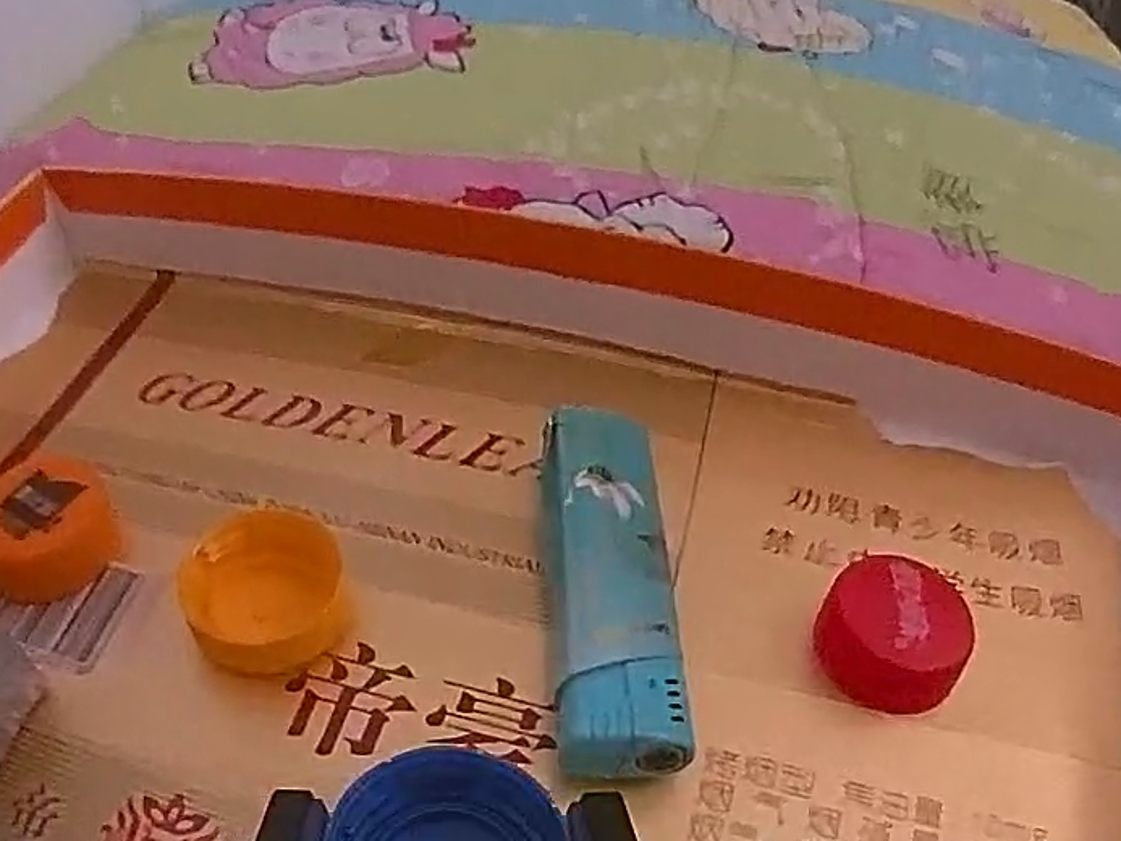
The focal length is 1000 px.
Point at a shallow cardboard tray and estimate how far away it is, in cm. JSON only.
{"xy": [604, 261], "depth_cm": 21.8}
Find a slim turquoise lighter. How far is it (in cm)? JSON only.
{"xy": [615, 597], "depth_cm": 17.0}
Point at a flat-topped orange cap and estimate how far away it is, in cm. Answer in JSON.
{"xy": [46, 524], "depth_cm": 18.1}
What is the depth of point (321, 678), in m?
0.174
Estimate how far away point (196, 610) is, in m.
0.172
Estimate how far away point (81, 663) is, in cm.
17.6
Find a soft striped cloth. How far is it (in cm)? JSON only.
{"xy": [636, 39], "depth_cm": 36.9}
